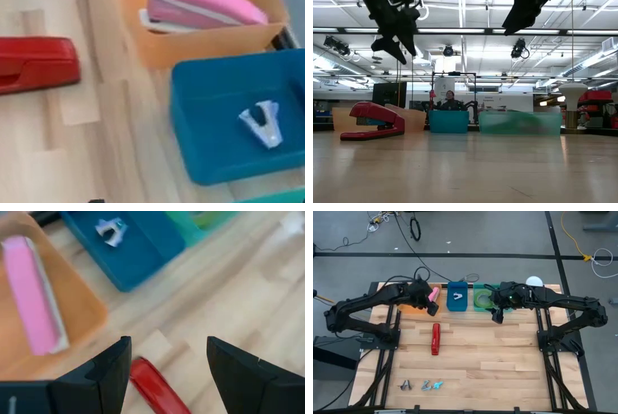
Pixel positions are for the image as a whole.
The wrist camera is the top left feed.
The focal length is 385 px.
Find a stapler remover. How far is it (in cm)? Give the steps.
Location: (261, 127)
Edges: (254, 107), (281, 136)
Span in pixels = sqrt((281 - 254)^2 + (136 - 107)^2) = 40 px
True span: about 4.9 cm
Distance = focal length * true span / span in pixels = 385 * 4.9 / 40 = 47.2 cm
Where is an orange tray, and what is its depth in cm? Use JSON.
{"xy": [187, 47], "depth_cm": 45.3}
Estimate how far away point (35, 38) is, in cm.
41.4
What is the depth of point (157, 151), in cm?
42.9
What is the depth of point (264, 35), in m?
0.477
